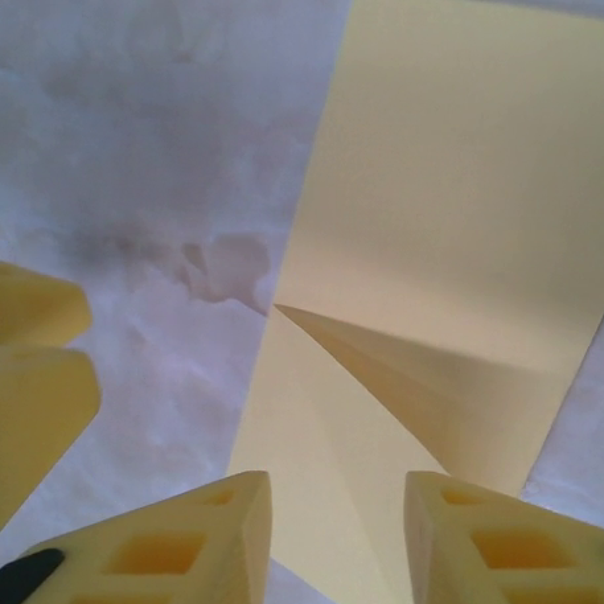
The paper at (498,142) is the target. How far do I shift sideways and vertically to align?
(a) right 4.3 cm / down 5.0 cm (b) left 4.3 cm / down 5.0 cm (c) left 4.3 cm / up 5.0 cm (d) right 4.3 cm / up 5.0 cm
d
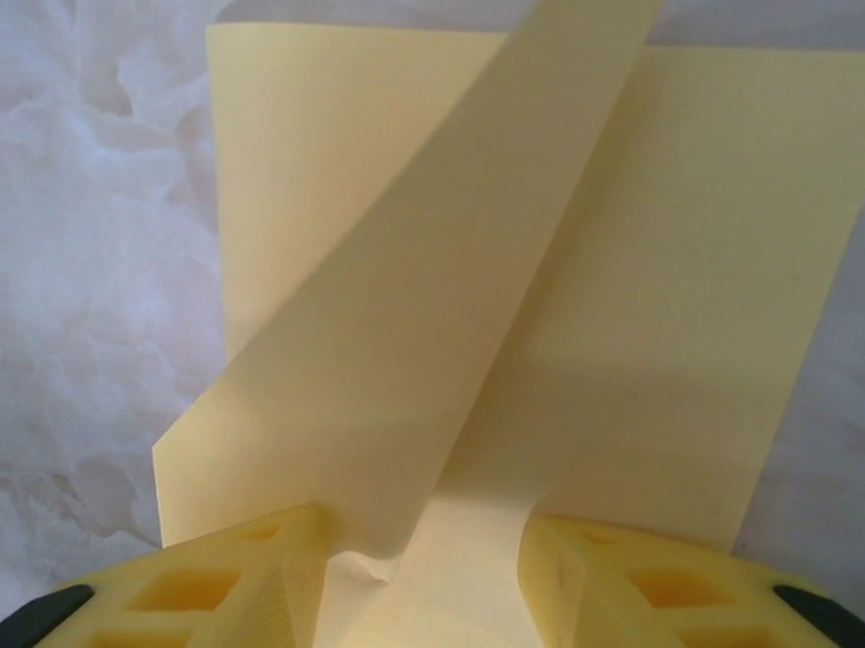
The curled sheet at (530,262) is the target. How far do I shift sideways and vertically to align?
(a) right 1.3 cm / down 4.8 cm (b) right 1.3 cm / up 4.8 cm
b
